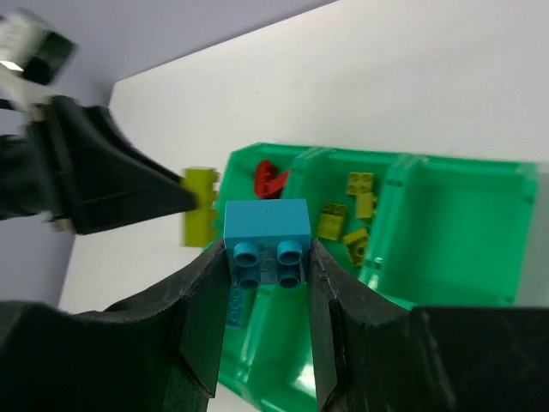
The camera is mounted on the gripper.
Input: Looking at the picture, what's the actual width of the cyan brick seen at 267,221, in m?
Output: 0.033 meters
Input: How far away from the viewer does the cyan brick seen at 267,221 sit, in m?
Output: 0.130 meters
